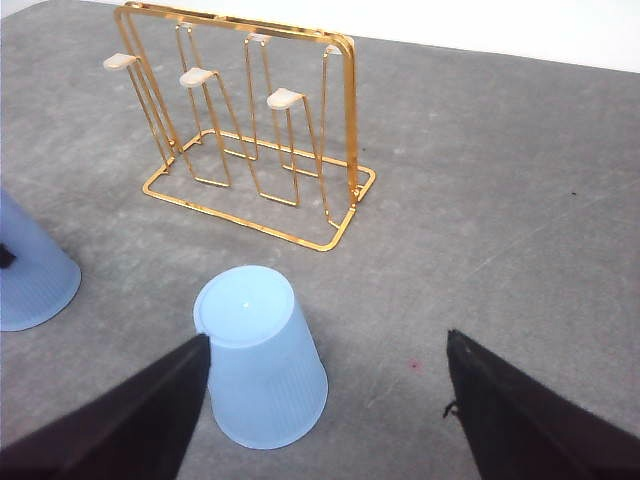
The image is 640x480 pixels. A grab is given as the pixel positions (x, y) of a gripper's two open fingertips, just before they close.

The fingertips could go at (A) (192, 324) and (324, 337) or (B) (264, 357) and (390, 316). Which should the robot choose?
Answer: A

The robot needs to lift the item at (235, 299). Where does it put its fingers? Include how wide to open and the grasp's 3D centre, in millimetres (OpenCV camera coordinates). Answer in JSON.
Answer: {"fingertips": [[191, 369], [322, 322]], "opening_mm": 79, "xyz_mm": [-41, 63, 266]}

